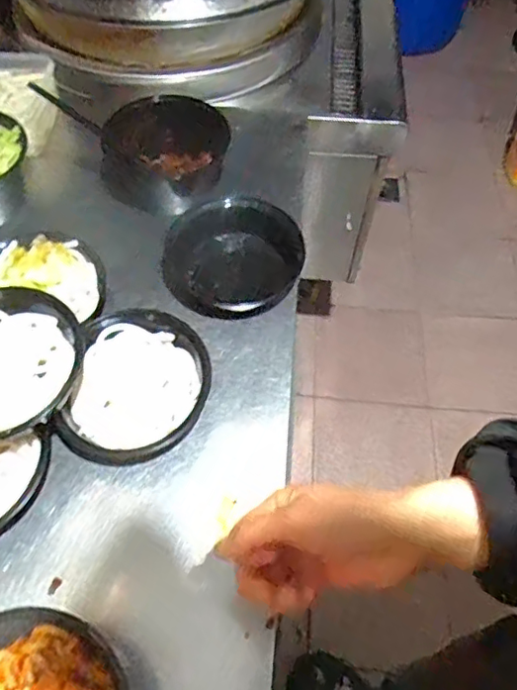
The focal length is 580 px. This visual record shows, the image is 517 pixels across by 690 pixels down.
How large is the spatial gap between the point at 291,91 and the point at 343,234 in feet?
1.01

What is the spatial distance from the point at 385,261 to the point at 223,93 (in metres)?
1.16

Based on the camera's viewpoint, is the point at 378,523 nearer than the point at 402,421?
Yes

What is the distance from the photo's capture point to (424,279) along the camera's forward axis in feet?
6.87

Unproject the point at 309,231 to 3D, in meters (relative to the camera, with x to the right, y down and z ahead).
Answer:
(0.109, -0.242, 1.220)

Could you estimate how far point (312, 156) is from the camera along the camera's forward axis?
106.0 cm

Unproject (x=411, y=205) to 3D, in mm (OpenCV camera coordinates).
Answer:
(555, -507, 2098)

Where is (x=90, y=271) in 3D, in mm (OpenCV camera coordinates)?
(-211, -92, 712)

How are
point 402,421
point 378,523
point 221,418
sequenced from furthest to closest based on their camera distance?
point 402,421, point 221,418, point 378,523

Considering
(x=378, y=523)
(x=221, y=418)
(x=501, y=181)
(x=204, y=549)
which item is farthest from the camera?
(x=501, y=181)

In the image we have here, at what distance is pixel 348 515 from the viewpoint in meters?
0.37

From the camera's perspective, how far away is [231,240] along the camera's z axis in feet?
2.51

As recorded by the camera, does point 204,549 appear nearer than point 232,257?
Yes

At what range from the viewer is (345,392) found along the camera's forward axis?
1.63 m

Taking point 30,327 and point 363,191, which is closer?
point 30,327

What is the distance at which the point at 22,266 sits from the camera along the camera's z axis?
2.236 ft

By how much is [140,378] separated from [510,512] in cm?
39.6

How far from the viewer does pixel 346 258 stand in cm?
128.6

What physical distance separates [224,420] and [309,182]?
620 millimetres

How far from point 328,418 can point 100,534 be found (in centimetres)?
105.7

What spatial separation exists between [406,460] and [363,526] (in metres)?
1.25

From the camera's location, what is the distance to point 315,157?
1.06 m

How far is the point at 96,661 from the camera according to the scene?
0.46m
